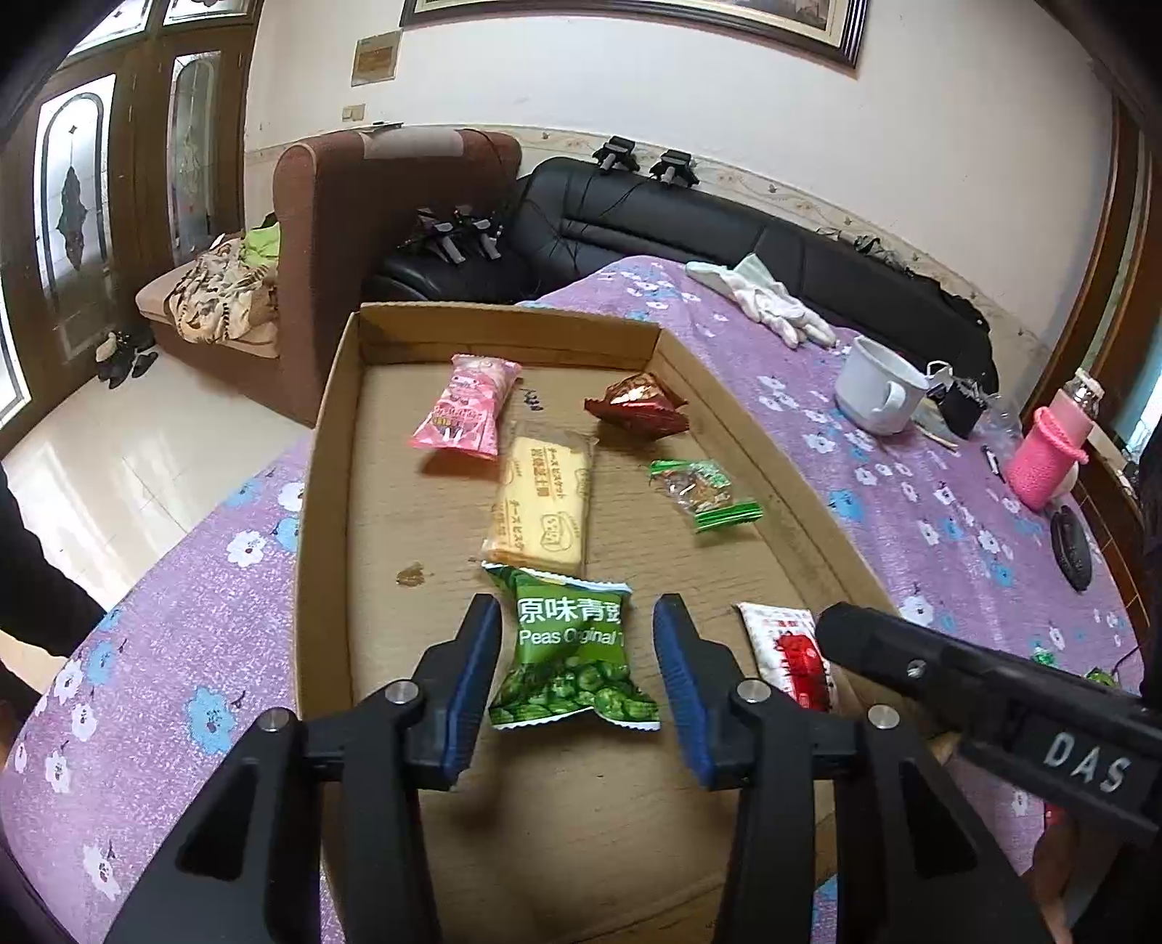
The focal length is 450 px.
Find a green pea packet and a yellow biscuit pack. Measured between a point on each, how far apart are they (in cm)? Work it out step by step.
Green pea packet: at (571, 654), depth ~ 11.9 cm
Yellow biscuit pack: at (542, 502), depth ~ 18.2 cm
Gap in the image plane ~ 4.3 cm
Depth gap = 18.2 - 11.9 = 6.3 cm
Distance = sqrt(gap in the image plane**2 + depth gap**2) = sqrt(4.3**2 + 6.3**2) = 7.6 cm
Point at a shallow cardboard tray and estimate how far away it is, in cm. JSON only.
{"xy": [320, 509], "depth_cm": 13.9}
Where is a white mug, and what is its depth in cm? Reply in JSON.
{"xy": [876, 393], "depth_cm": 31.4}
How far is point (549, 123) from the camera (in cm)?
132.9
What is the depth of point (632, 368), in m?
0.313
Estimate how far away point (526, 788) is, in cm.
11.3
